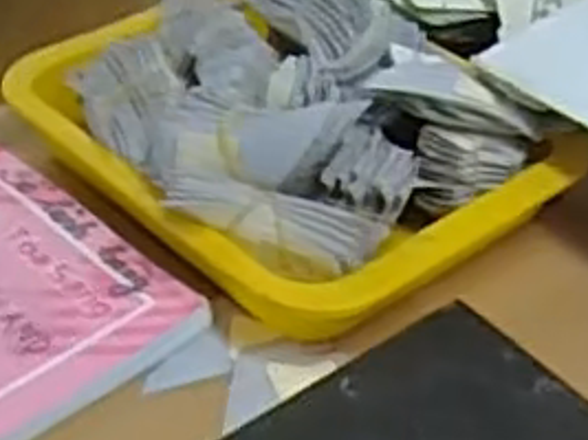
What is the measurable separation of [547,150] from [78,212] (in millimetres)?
221

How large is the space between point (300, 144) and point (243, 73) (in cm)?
8.4

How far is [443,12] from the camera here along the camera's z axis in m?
0.691

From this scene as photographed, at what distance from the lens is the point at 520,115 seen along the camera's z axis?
59.6cm

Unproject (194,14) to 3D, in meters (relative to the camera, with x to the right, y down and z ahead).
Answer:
(-0.050, -0.104, 0.664)

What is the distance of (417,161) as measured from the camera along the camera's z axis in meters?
0.598

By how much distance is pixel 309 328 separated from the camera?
1.795 feet

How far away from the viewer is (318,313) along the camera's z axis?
1.774 feet

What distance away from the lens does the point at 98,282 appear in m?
0.572

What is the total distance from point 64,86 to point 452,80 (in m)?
0.193

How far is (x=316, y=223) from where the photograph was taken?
1.819 ft

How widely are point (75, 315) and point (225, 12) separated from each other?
18.9 centimetres

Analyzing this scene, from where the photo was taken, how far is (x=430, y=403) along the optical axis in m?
0.509

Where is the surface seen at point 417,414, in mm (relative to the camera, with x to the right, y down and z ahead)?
(48, 76, 505)

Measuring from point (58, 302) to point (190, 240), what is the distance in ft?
0.207

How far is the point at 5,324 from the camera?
0.551 meters

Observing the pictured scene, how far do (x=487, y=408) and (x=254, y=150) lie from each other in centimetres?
14.8

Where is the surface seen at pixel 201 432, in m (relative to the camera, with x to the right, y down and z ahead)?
(-0.037, 0.086, 0.525)
